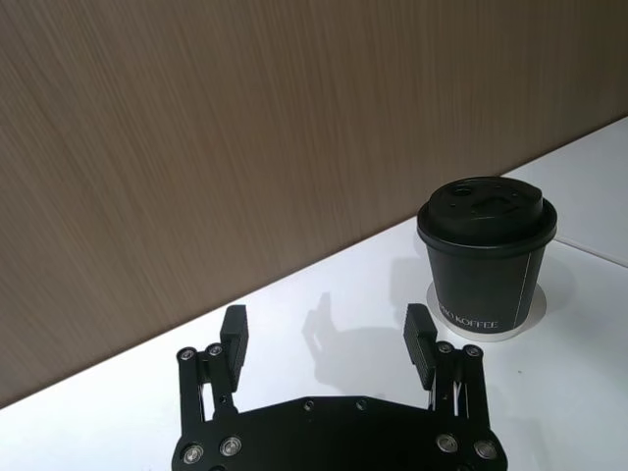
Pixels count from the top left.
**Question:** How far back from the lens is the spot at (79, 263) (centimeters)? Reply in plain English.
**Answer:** 32.6 cm, roughly.

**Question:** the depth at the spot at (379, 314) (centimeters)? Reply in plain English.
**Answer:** I'd estimate 34.9 cm.

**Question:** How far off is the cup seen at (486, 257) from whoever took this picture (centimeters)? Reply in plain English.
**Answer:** Close to 22.2 cm.

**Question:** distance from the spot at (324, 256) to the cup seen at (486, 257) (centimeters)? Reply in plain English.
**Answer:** Roughly 24.3 cm.

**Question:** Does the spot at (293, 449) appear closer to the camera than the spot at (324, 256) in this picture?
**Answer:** yes

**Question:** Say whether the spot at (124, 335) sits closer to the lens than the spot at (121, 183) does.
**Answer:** no

